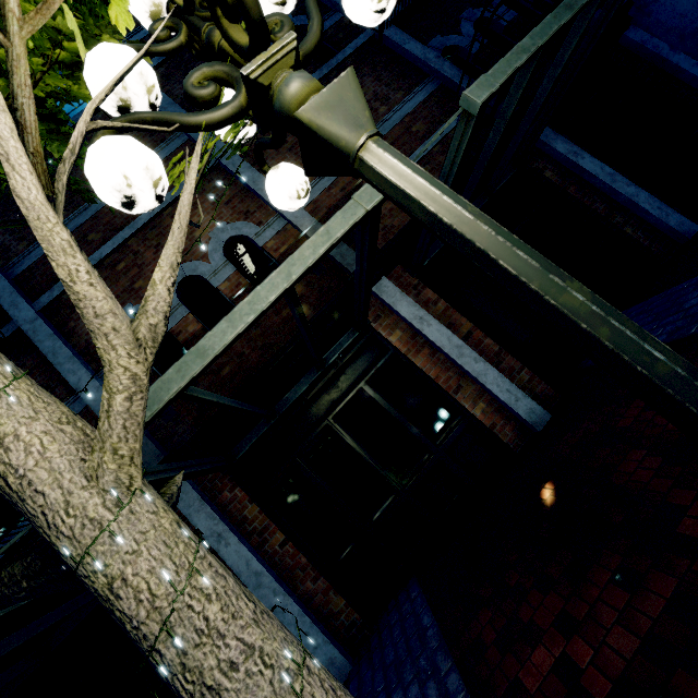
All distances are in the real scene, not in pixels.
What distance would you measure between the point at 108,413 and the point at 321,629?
14.7ft

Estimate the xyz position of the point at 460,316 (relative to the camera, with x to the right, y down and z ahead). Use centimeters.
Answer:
(171, -49, 534)

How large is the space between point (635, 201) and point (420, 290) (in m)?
3.80

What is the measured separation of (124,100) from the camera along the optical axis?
1272 mm

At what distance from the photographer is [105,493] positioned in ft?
3.66

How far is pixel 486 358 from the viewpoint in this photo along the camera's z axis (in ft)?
17.0

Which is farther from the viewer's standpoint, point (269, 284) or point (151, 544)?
point (269, 284)

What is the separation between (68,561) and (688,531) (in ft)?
9.96

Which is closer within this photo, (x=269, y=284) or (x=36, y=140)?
(x=36, y=140)

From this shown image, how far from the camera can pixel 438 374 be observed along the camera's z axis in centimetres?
512

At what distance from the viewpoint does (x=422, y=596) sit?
3998mm

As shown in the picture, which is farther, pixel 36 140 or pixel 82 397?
pixel 82 397

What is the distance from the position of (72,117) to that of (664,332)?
31.7 feet

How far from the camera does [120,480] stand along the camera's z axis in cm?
115

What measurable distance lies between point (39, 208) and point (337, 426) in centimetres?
447

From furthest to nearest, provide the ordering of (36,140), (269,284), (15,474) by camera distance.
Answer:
1. (269,284)
2. (15,474)
3. (36,140)

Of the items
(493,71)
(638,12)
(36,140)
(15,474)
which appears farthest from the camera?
(638,12)

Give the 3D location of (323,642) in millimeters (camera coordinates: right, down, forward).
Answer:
(-306, 3514, 4172)

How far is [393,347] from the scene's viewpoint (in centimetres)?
536

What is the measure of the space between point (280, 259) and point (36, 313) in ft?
12.3

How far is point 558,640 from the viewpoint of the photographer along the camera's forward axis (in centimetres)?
221

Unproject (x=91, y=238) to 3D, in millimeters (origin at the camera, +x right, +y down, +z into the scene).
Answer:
(-4238, -1819, 5734)

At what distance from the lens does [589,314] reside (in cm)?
101
